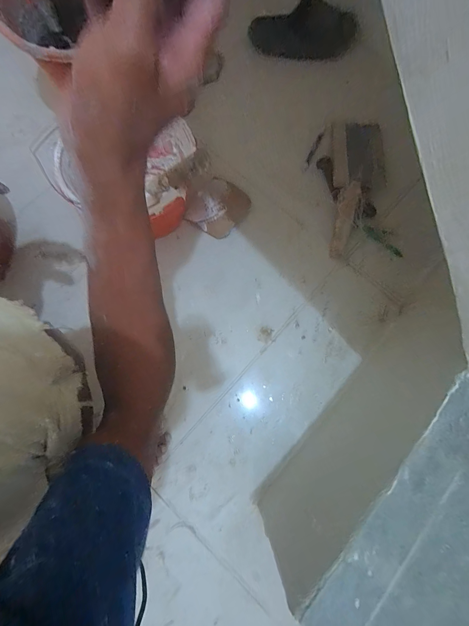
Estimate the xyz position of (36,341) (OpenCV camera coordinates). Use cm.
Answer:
(-14.4, 2.1, 20.1)

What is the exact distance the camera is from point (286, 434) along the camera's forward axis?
0.53m

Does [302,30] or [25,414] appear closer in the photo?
[25,414]

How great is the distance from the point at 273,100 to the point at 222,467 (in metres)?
0.81

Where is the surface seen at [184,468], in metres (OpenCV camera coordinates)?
(-0.093, 0.287, 0.510)

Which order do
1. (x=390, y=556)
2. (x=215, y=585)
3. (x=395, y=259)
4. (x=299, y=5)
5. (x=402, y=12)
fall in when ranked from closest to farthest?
(x=402, y=12)
(x=390, y=556)
(x=215, y=585)
(x=395, y=259)
(x=299, y=5)

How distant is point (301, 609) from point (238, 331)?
0.40 metres

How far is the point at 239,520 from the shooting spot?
491 mm

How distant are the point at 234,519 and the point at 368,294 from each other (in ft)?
1.68

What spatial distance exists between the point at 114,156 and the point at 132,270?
0.08 metres

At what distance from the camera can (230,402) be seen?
21.23 inches

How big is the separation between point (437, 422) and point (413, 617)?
18.0 cm

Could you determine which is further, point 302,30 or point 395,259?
point 302,30

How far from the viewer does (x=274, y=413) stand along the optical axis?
54.0 cm

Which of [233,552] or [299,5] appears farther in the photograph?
[299,5]

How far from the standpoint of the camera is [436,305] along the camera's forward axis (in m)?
0.57

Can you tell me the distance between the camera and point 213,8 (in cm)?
16.5

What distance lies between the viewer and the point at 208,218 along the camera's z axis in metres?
0.61

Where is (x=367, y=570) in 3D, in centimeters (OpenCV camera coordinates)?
(12.9, 24.9, 26.7)

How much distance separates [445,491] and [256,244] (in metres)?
0.50

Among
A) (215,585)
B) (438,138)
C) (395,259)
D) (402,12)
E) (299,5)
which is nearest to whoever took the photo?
(402,12)

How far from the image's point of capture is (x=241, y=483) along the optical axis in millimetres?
504

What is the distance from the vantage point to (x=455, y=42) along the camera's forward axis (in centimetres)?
14.9
